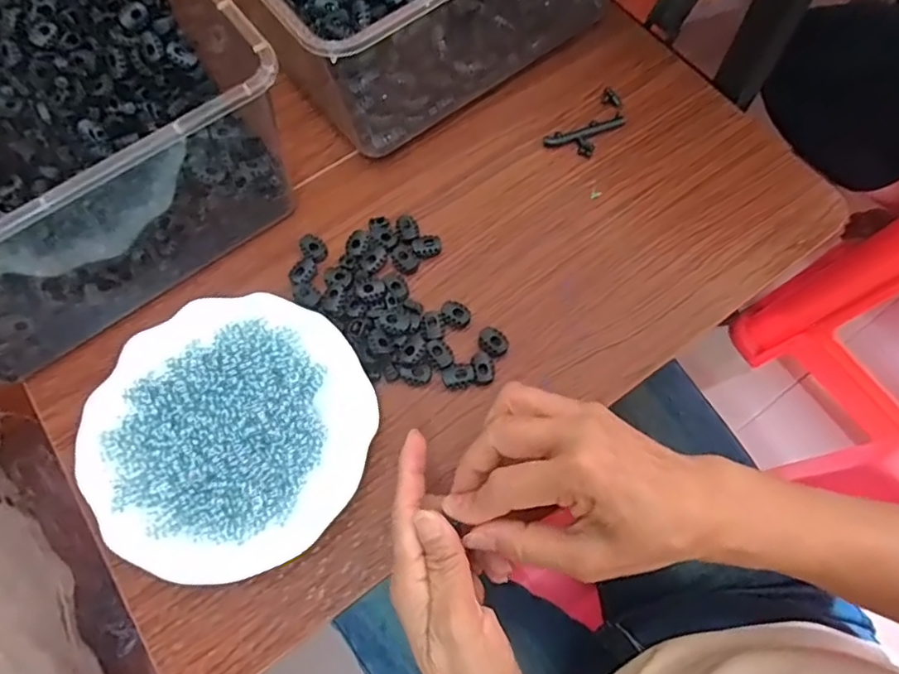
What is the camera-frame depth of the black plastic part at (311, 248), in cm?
45.4
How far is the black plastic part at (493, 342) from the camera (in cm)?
42.5
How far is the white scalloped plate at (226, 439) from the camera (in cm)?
39.8
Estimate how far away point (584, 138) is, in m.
0.485
